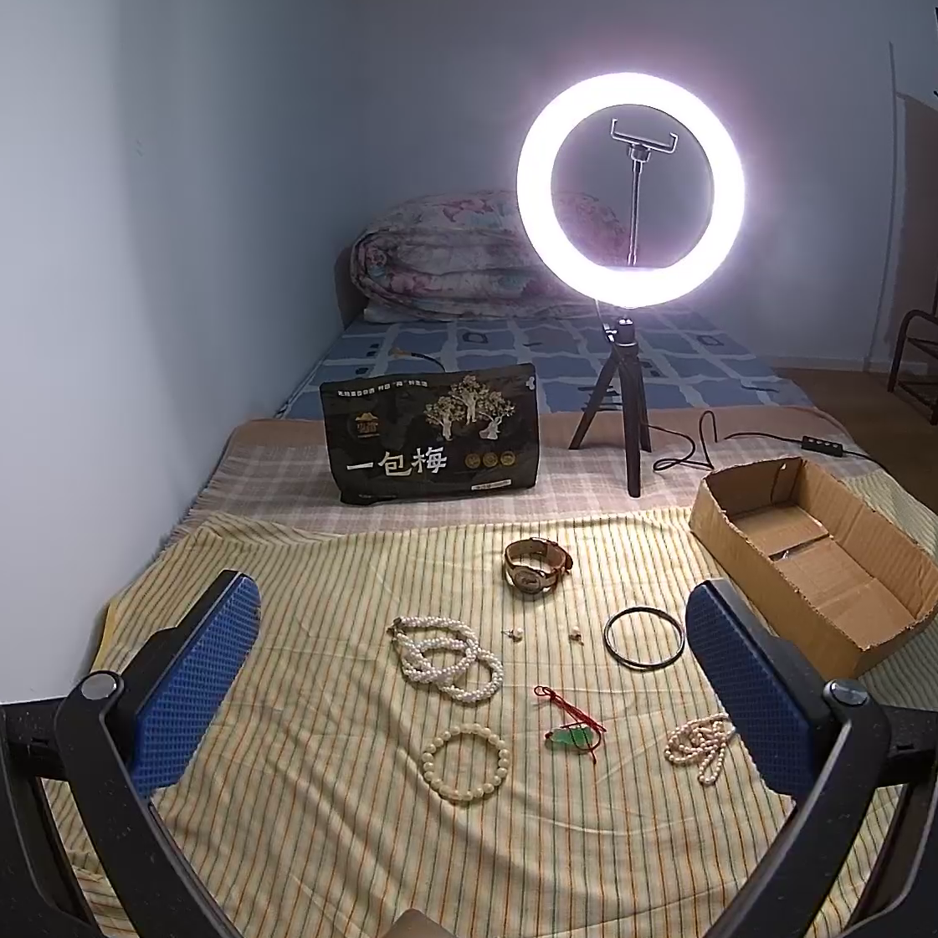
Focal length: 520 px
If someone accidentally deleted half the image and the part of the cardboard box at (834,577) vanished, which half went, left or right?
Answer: Right.
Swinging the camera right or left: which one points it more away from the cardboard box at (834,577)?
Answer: Left.
